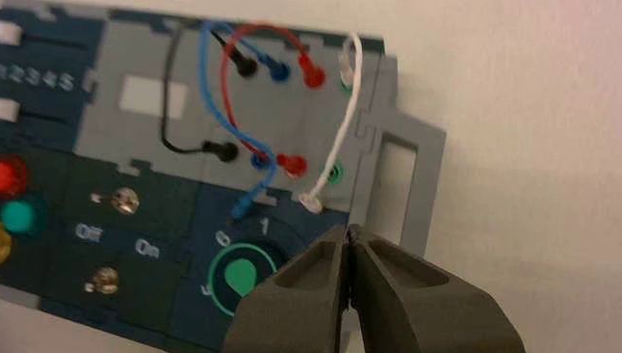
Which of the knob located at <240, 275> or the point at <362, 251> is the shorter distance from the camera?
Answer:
point at <362, 251>
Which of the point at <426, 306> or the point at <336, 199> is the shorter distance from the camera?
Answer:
point at <426, 306>
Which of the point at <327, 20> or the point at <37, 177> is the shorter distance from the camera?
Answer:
point at <37, 177>
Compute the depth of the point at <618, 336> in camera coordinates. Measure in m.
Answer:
0.276
